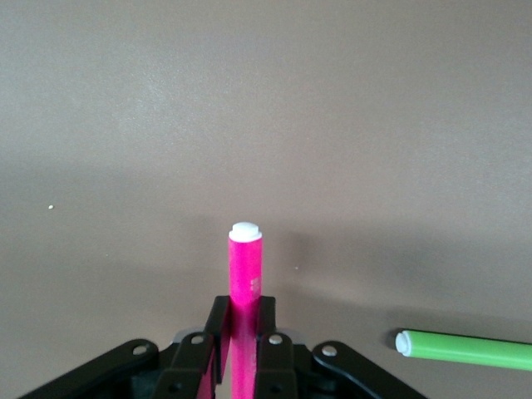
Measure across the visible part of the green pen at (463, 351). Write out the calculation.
Real span ≈ 1.6 cm
Opposite edges: (462, 362), (465, 336)
Apparent span = √((465 - 462)² + (362 - 336)²) = 26 px
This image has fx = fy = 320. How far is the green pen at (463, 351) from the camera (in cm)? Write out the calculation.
Depth = focal length · real span / apparent span = 320 · 1.6 / 26 = 19.7 cm
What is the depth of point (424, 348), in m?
0.20
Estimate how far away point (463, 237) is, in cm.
19.9
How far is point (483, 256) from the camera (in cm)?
19.9
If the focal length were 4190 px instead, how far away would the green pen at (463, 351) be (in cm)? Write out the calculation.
Depth = focal length · real span / apparent span = 4190 · 1.6 / 26 = 257.8 cm
